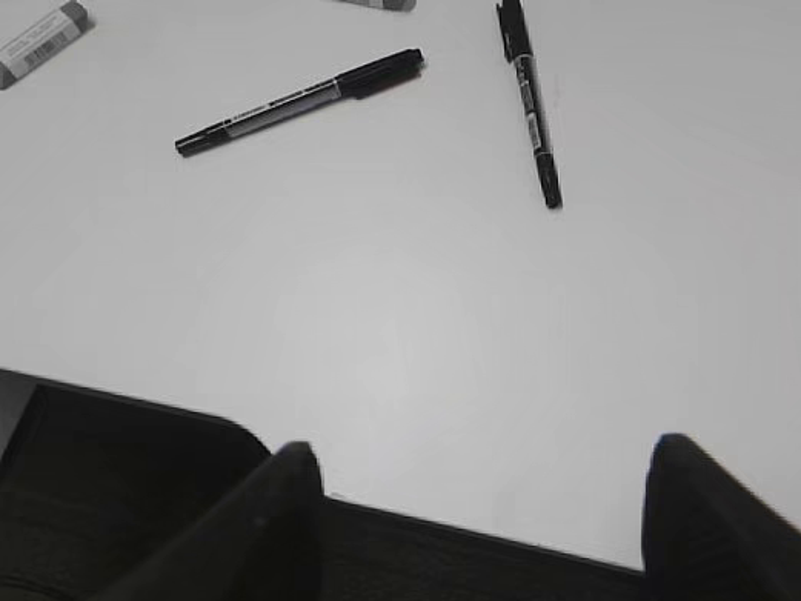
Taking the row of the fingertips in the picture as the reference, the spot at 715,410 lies above it.
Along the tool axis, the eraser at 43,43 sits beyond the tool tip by 36 centimetres.
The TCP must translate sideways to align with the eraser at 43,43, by 24 centimetres to the left.
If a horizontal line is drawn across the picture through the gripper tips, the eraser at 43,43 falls above it.
